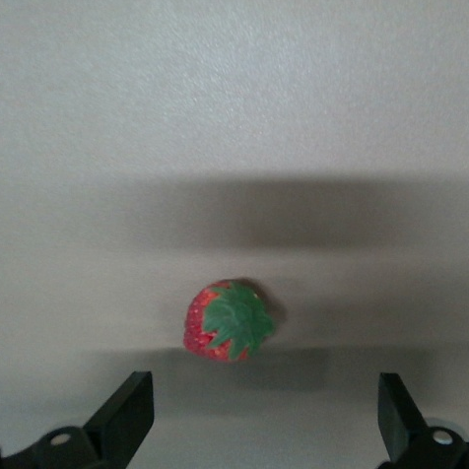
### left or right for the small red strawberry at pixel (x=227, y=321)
Left, as far as I can tell.

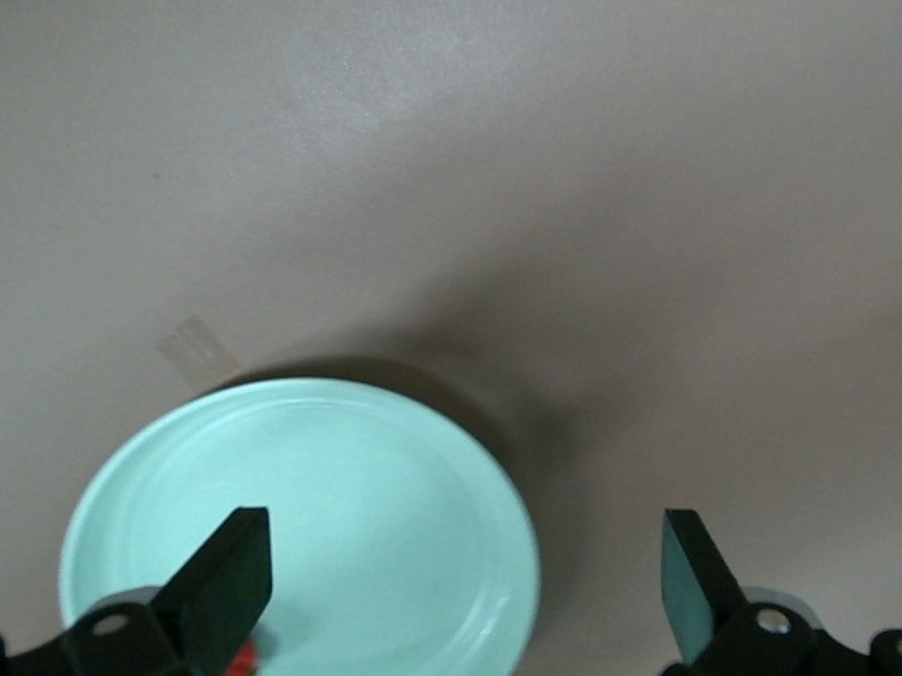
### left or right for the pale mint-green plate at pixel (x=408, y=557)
Left, as far as I can tell.

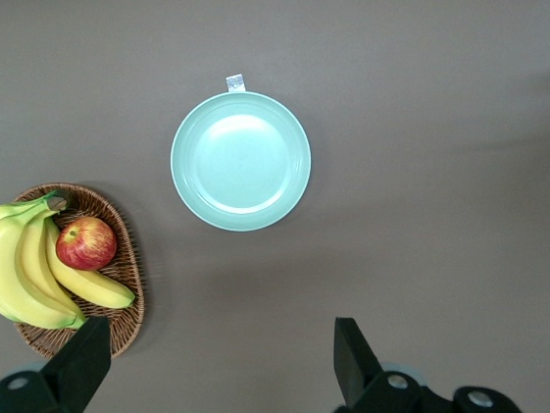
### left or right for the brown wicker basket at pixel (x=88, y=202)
Left, as far as I can tell.

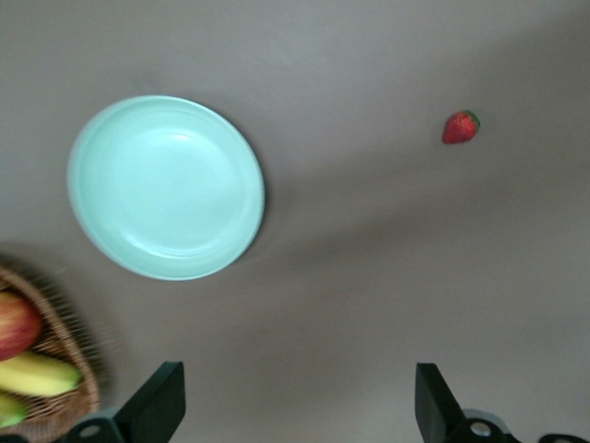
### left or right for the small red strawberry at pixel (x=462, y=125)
Right, as far as I can tell.

